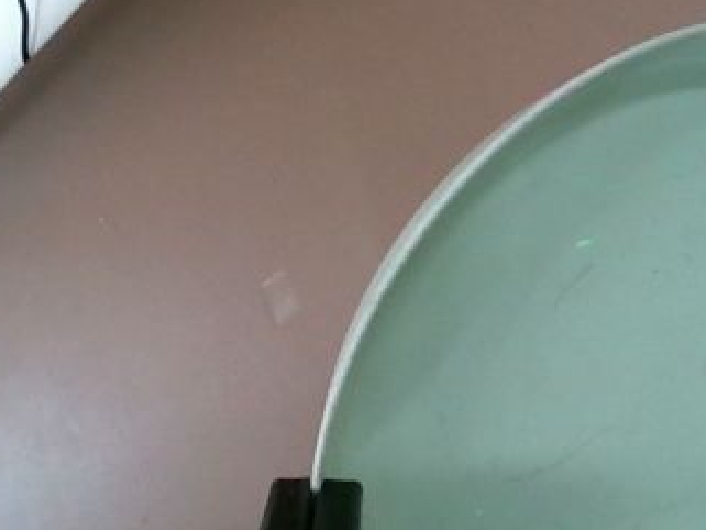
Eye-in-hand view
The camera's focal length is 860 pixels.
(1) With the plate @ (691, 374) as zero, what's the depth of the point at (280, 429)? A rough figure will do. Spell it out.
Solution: Thirty-nine centimetres.
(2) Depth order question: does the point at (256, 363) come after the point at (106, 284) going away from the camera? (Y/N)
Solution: N.
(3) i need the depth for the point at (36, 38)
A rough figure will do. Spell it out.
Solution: Seventy-one centimetres.
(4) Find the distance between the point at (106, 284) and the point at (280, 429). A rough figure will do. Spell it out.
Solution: Twenty-one centimetres.
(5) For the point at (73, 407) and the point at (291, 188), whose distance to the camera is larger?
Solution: The point at (73, 407).
